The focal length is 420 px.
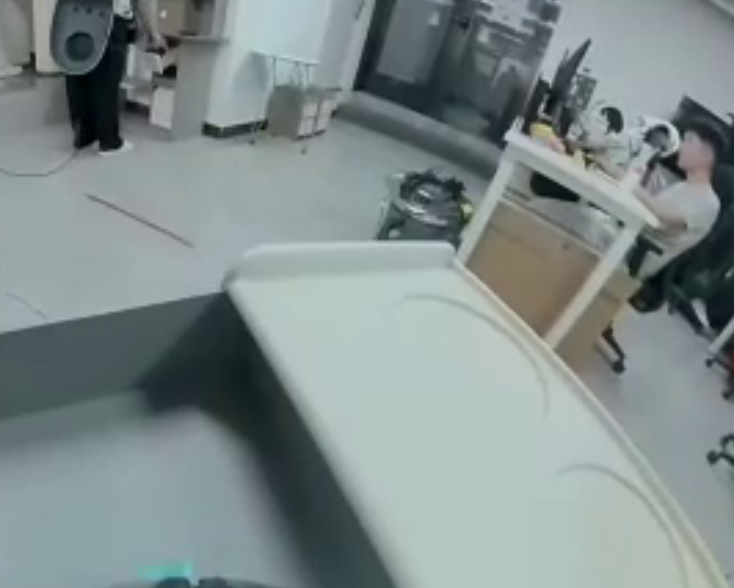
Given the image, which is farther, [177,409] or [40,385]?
[177,409]

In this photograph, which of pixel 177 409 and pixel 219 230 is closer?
pixel 177 409

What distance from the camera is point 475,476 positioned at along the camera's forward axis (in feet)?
0.442

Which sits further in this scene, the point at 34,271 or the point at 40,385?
the point at 34,271

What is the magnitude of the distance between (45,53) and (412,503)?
4.014 metres

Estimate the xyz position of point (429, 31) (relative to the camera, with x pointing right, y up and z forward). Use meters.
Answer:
(0.793, 2.697, 4.359)

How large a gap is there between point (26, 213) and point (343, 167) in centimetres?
221.9

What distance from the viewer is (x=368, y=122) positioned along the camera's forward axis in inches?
182.48

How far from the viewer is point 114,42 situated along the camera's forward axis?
187.2 cm

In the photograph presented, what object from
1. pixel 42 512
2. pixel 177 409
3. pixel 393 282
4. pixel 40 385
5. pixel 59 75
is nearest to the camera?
pixel 42 512

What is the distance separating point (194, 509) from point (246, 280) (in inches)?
3.92

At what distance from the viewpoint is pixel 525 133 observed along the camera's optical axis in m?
1.773

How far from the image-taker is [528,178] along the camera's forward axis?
10.137ft

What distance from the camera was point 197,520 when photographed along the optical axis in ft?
0.469

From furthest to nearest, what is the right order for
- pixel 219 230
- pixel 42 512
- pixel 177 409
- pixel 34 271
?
pixel 219 230, pixel 34 271, pixel 177 409, pixel 42 512

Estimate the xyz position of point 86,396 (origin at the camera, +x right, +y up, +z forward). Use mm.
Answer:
(-125, -45, 156)

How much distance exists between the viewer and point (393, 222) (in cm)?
187.0

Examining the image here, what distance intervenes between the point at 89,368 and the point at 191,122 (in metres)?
3.086

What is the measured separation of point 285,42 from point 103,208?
229.4cm

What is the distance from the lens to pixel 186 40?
2339mm

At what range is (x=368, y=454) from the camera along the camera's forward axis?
123mm

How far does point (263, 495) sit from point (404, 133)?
4.790m

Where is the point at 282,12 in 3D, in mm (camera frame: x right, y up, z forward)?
(-474, 2161, 2992)
